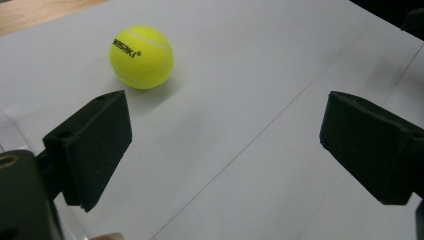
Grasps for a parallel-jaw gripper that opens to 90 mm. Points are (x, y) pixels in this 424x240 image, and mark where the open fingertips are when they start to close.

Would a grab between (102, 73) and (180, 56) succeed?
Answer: Yes

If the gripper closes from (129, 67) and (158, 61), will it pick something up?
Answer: No

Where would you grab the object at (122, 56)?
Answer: [[99, 62], [182, 61]]

